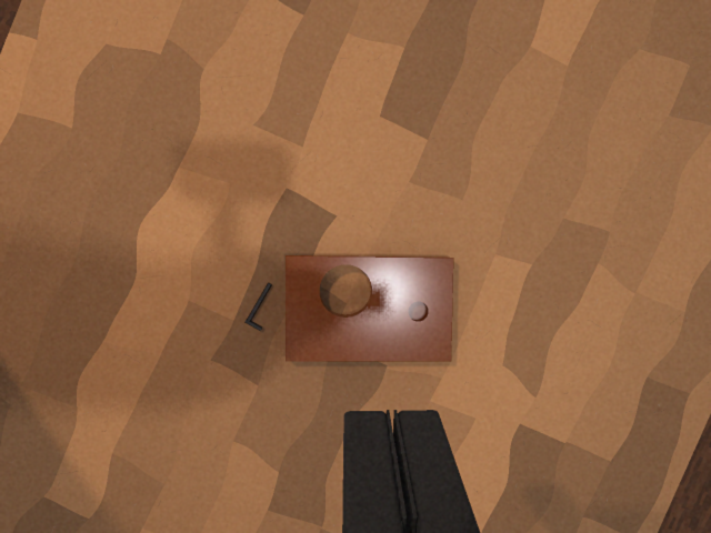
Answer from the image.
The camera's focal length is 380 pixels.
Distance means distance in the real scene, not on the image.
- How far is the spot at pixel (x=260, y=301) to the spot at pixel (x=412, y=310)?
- 117 mm
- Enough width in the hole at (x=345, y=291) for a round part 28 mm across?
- yes
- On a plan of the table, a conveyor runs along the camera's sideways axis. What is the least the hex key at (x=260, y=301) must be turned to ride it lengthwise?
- 60 degrees
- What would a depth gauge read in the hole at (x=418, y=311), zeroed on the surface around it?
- 7 mm
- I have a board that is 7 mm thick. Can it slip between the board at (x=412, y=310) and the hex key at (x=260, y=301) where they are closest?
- yes
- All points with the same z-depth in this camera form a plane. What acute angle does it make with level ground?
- 4 degrees
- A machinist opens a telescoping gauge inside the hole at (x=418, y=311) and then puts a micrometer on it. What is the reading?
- 15 mm
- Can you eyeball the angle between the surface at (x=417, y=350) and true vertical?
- 90 degrees
